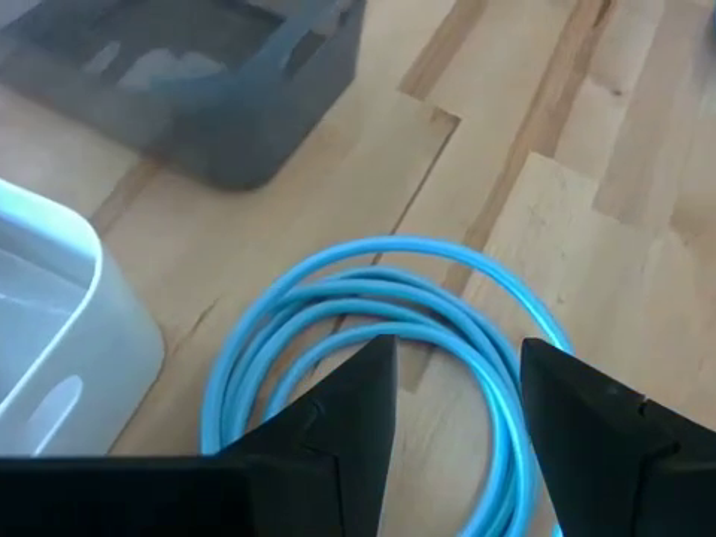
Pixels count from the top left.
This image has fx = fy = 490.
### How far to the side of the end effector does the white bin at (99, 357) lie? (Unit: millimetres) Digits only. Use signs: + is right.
-112

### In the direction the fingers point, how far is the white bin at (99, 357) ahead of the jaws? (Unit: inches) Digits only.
1.5

